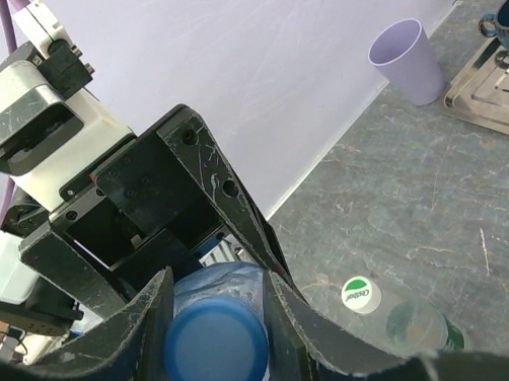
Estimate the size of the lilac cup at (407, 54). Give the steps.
Actual size ≈ 14.1 cm
Edge pixels: (384, 31), (443, 90)
Size in pixels = sqrt((443 - 384)^2 + (90 - 31)^2) = 83 px
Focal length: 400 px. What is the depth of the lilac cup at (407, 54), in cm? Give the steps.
Distance = focal length * actual size / size in pixels = 400 * 14.1 / 83 = 68.0 cm
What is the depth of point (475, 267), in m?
0.509
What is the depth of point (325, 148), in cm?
83.8
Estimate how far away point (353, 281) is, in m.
0.364
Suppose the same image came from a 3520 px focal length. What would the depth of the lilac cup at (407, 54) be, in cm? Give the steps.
Distance = focal length * actual size / size in pixels = 3520 * 14.1 / 83 = 598.0 cm
